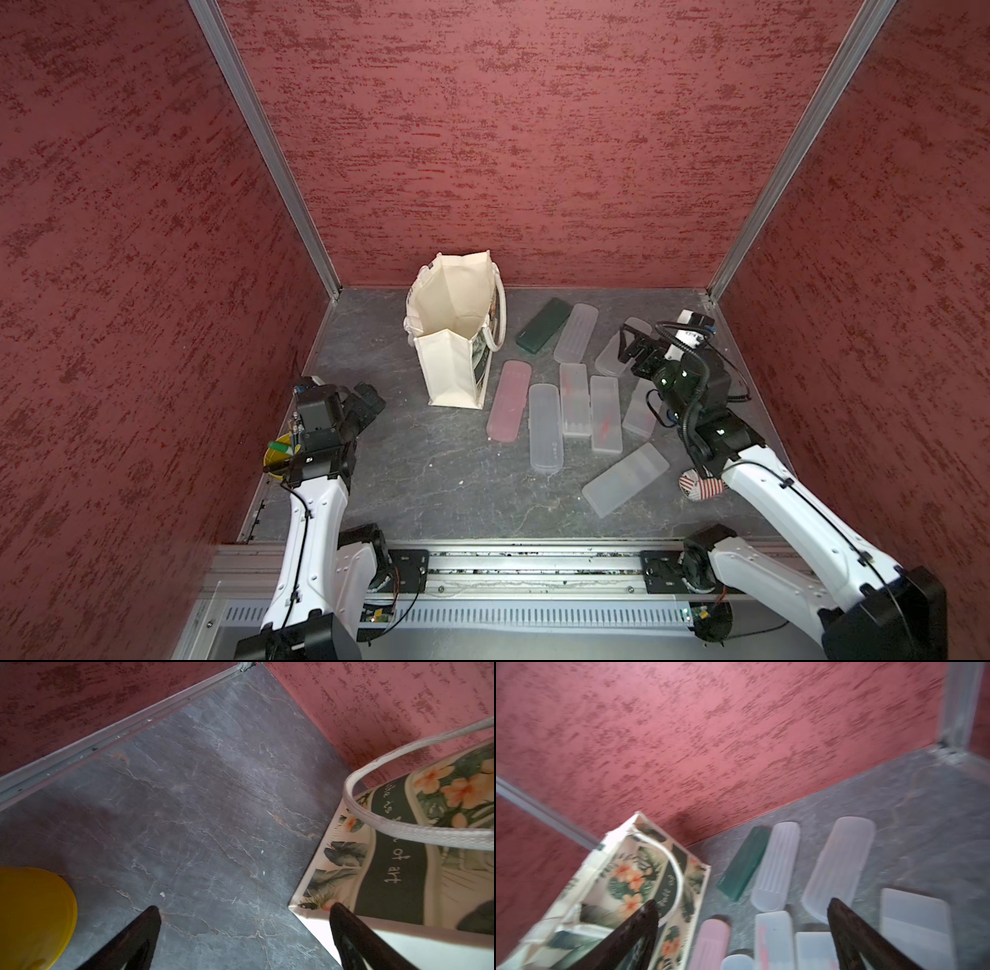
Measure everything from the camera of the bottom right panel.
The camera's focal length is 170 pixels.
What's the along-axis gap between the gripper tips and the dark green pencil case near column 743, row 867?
285 mm

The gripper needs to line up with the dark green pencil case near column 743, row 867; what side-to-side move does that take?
5 mm right

